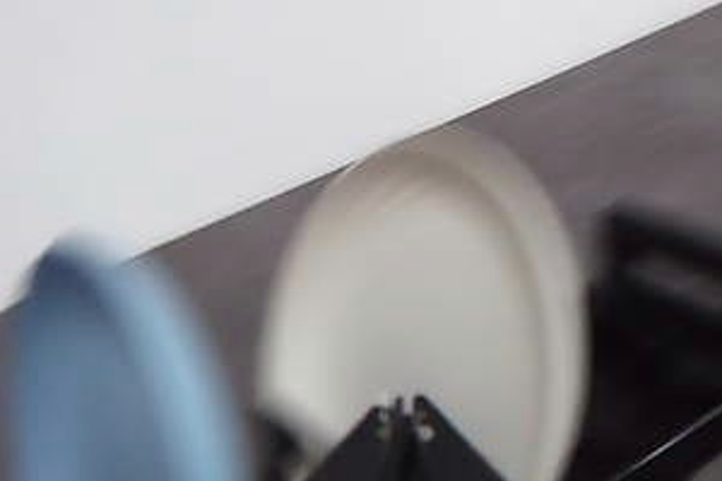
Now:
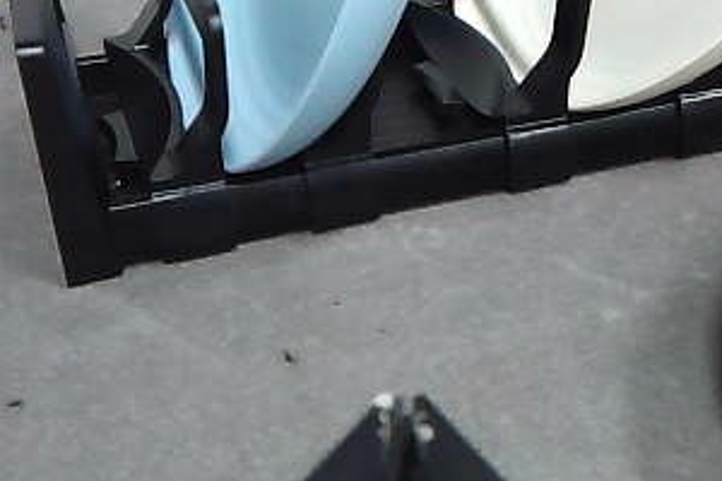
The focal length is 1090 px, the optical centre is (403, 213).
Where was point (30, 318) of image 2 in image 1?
out of view
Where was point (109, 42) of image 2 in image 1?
out of view
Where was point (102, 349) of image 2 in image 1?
out of view
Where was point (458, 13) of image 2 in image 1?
out of view
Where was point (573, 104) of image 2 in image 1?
out of view
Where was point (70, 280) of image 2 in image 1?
out of view
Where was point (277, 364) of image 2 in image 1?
out of view
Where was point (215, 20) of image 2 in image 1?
out of view
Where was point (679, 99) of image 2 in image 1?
out of view
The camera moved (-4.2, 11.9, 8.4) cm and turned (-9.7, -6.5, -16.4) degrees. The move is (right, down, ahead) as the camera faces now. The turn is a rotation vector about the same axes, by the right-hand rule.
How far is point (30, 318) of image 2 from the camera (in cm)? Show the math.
Same point in image 1: out of view, so can't triangulate
Estimated depth ≈ 31.3 cm
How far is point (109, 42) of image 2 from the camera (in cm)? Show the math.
Same point in image 1: out of view, so can't triangulate
Estimated depth ≈ 39.7 cm
